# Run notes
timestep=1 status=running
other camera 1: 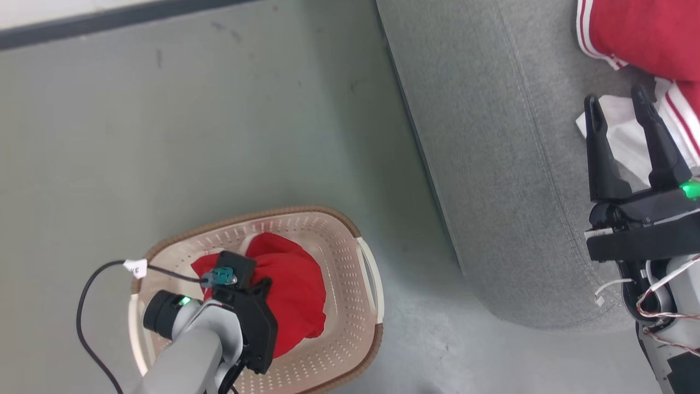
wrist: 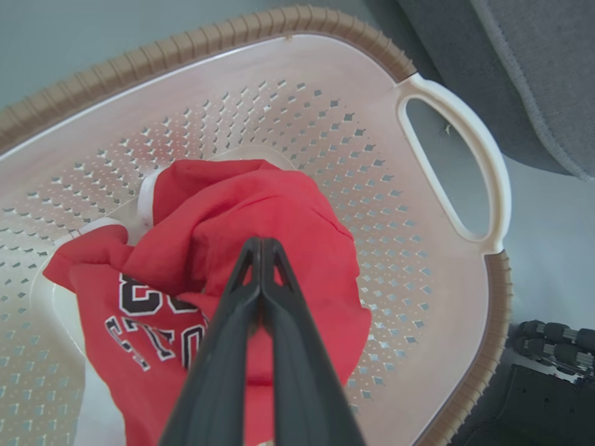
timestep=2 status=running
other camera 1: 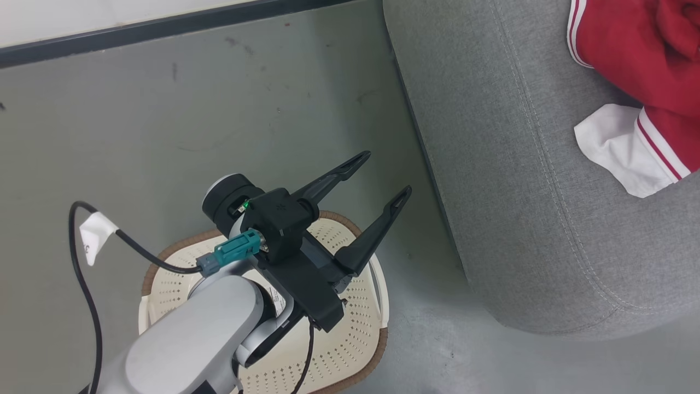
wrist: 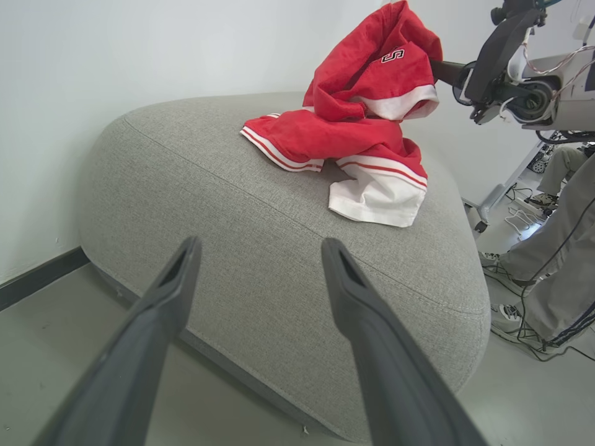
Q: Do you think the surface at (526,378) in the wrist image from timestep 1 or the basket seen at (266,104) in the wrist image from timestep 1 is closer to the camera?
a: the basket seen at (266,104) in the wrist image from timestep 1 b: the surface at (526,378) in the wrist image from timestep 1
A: a: the basket seen at (266,104) in the wrist image from timestep 1
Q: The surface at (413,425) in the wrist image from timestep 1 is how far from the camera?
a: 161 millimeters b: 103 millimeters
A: a: 161 millimeters
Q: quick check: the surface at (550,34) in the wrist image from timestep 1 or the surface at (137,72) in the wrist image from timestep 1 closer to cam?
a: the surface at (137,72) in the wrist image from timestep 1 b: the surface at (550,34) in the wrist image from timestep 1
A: a: the surface at (137,72) in the wrist image from timestep 1
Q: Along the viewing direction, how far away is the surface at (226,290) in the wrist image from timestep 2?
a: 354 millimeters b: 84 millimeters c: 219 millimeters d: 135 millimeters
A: a: 354 millimeters
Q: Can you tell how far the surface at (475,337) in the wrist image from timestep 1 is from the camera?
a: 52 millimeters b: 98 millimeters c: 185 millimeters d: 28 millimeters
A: c: 185 millimeters
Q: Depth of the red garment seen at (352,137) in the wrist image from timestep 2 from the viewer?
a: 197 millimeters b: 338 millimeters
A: b: 338 millimeters
